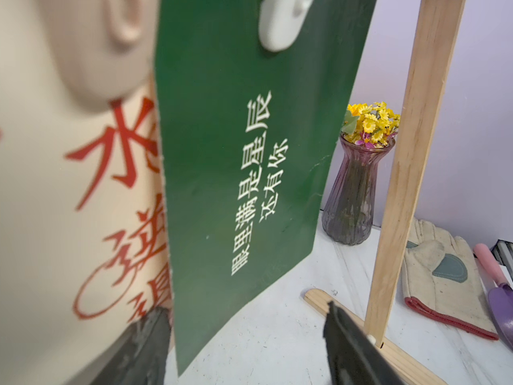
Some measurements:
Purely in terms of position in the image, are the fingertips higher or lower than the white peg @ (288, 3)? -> The fingertips are lower in the image.
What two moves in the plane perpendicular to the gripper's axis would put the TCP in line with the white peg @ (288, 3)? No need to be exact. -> Move the gripper 1 centimeter right and 9 centimeters up.
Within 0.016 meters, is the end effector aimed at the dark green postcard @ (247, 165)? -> no
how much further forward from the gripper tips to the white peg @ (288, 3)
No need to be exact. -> Approximately 2 centimeters.
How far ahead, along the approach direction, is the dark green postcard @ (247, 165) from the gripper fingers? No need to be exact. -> About 4 centimeters, forward only.
